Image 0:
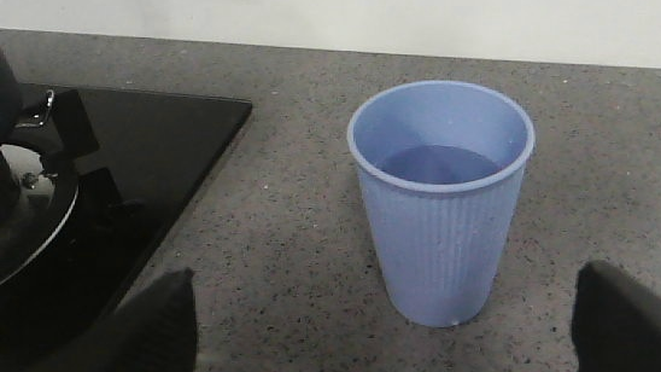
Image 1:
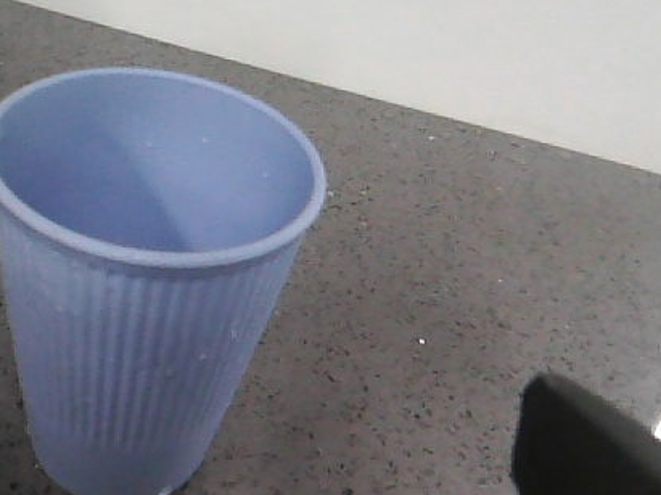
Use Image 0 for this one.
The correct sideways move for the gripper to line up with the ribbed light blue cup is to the right.
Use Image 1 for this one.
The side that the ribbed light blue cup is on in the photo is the left.
